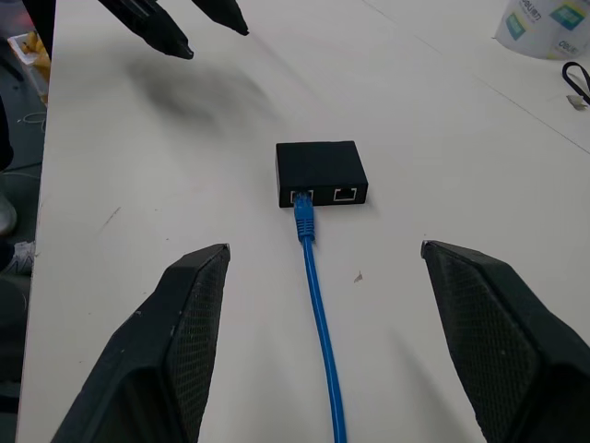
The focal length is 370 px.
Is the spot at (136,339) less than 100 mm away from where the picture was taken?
Yes.
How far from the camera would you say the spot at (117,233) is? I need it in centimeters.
22
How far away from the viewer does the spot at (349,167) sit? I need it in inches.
9
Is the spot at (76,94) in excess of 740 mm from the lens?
No.
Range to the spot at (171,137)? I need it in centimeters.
29
